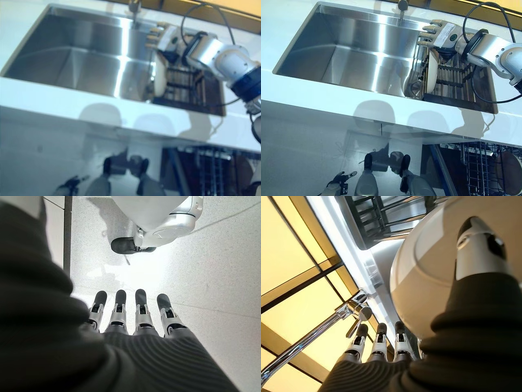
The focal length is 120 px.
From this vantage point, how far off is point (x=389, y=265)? 400 millimeters.
